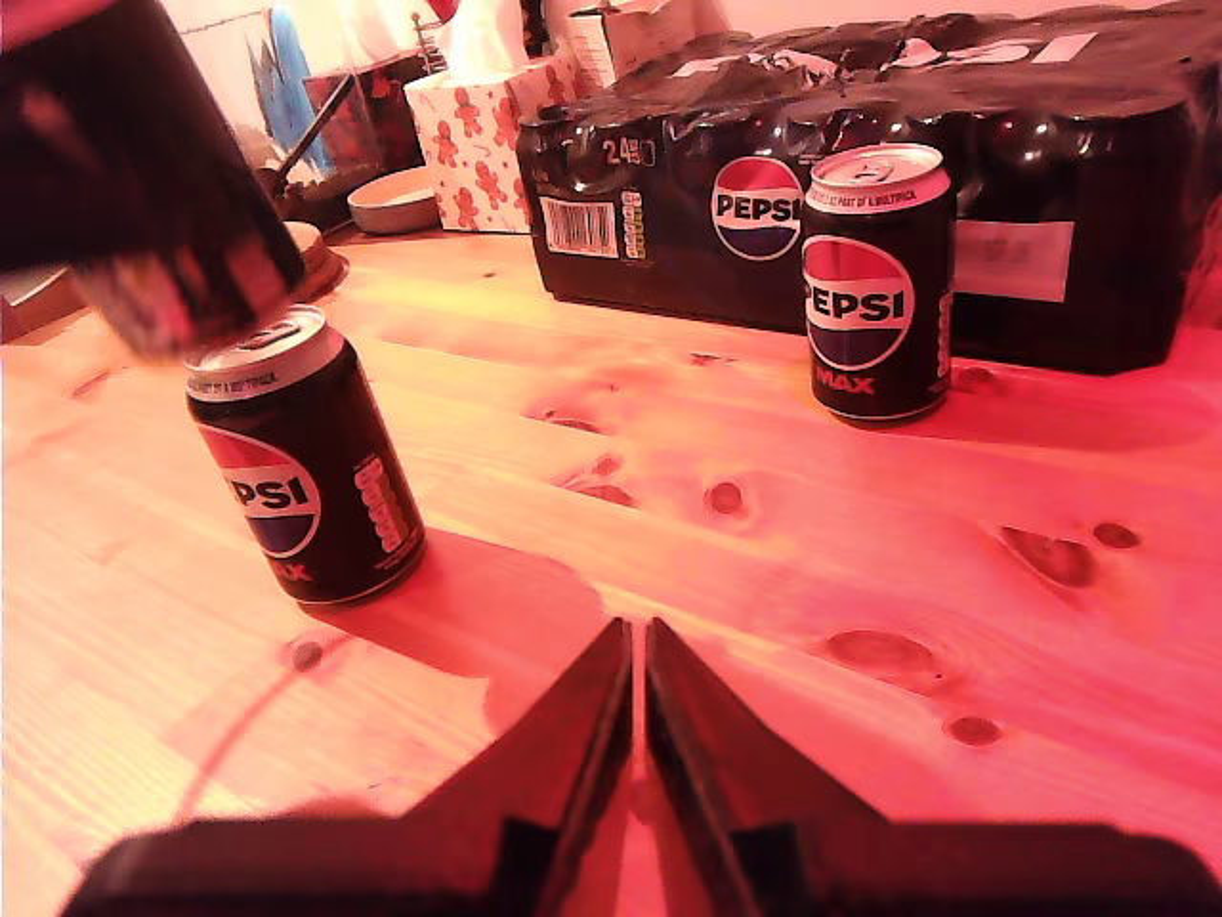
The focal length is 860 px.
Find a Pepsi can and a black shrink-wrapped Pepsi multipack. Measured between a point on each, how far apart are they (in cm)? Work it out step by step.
Pepsi can: pixel (281, 405), depth ≈ 31.4 cm
Black shrink-wrapped Pepsi multipack: pixel (1072, 119), depth ≈ 37.1 cm
Offset in the image plane ≈ 34.0 cm
Depth offset = 37.1 − 31.4 = 5.7 cm
Total distance = √(offset in the image plane² + depth offset²) = √(34.0² + 5.7²) = 34.5 cm
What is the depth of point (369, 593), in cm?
36.9
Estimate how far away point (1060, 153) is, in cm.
37.8
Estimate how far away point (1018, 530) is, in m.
0.337
